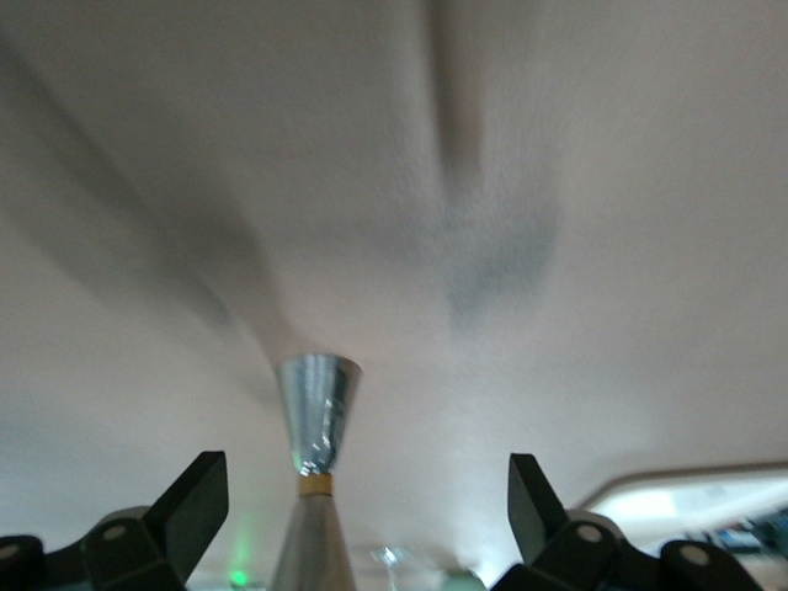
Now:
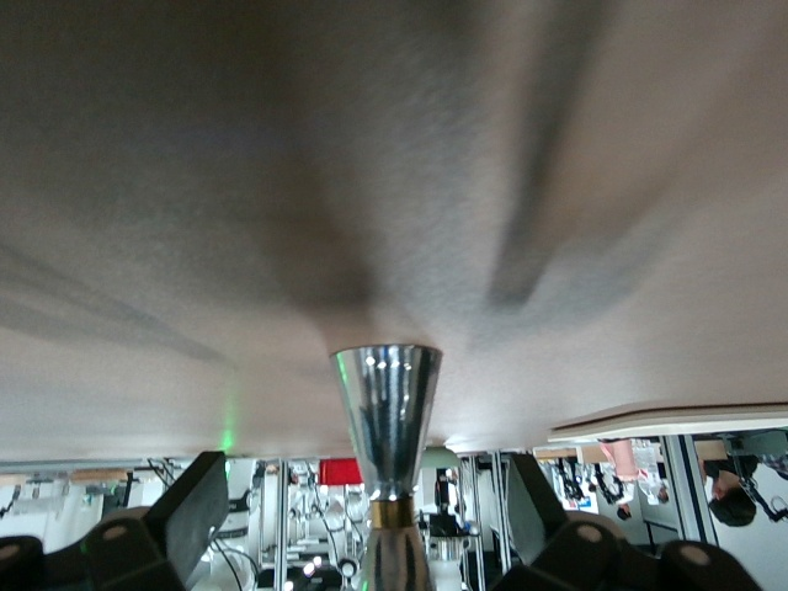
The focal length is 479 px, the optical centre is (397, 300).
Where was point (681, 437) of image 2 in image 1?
[709, 539]
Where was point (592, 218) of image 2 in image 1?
[370, 216]
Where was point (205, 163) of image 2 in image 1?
[153, 187]
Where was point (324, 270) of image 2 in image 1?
[235, 267]
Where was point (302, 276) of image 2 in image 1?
[224, 273]
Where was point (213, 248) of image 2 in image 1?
[167, 249]
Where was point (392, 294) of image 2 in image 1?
[287, 291]
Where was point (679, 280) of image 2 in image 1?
[473, 271]
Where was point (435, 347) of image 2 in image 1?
[351, 360]
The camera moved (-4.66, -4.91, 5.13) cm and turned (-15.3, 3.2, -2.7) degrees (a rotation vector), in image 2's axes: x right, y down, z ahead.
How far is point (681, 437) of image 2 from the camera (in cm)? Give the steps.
In image 1: (709, 539)
Lens distortion: small
Without the rotation = (709, 539) rotated by (15.3, -3.2, 2.7) degrees = (639, 402)
Disparity in x = 639 - 681 = -42 px
Pixels from centre = 639 - 397 = 242 px
Depth = (focal length × move right - pixels from centre × move ahead) / disparity = (479 × (-4.66) - 242 × 5.13) / (-42) = (-2232.14 - 1241.46) / (-42) = -3473.6 / (-42) = 82.7 cm
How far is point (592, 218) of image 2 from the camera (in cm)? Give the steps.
In image 1: (370, 216)
Lens distortion: small
Without the rotation = (370, 216) rotated by (15.3, -3.2, 2.7) degrees = (347, 71)
Disparity in x = 347 - 592 = -245 px
Pixels from centre = 347 - 397 = -50 px
Depth = (focal length × move right - pixels from centre × move ahead) / disparity = (479 × (-4.66) - (-50) × 5.13) / (-245) = (-2232.14 - (-256.5)) / (-245) = -1975.64 / (-245) = 8.1 cm
